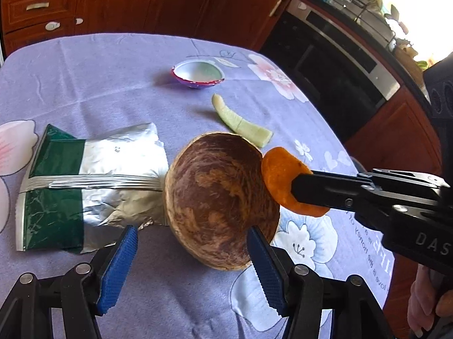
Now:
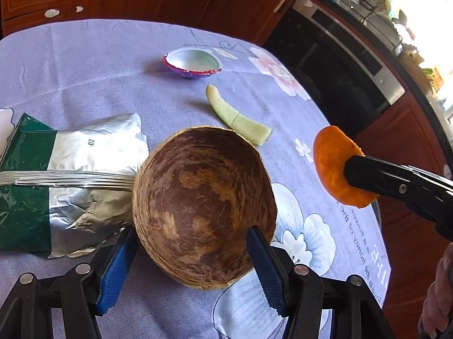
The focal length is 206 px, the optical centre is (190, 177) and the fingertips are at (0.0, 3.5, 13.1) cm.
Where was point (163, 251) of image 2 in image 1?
[189, 241]
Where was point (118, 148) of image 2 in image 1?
[141, 154]
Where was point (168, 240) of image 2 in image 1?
[191, 232]
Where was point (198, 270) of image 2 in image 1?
[219, 256]
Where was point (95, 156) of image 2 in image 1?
[121, 161]
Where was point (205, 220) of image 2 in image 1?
[219, 214]
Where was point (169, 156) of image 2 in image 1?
[187, 159]
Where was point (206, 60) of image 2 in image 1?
[210, 70]
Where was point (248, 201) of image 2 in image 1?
[254, 196]
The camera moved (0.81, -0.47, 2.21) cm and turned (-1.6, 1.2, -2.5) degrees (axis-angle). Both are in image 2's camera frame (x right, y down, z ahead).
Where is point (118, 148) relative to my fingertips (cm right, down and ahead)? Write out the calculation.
In image 1: (141, 154)
Lens distortion: too large to triangulate
Depth by eye ≈ 13.0 cm
Right of the camera ≈ -4.8 cm
Down from the camera ≈ -1.9 cm
Offset = (right, down, depth) - fingertips = (-4.8, -1.9, 13.0) - (0.0, 3.5, 13.1) = (-4.8, -5.4, -0.1) cm
Between the fingers? no
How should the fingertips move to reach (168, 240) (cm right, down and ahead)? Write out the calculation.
In image 1: (191, 232)
Lens distortion: too large to triangulate
Depth by eye ≈ 12.6 cm
Right of the camera ≈ -1.4 cm
Down from the camera ≈ 4.0 cm
Offset = (right, down, depth) - fingertips = (-1.4, 4.0, 12.6) - (0.0, 3.5, 13.1) = (-1.4, 0.5, -0.5) cm
Between the fingers? yes
